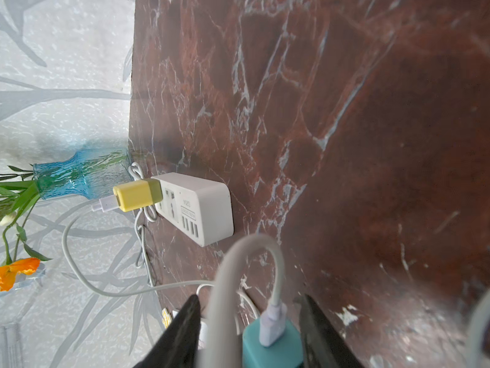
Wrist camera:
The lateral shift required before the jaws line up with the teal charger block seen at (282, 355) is 0.015 metres to the right.
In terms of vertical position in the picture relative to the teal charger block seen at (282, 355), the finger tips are further up.
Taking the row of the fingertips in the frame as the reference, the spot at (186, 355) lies below it.
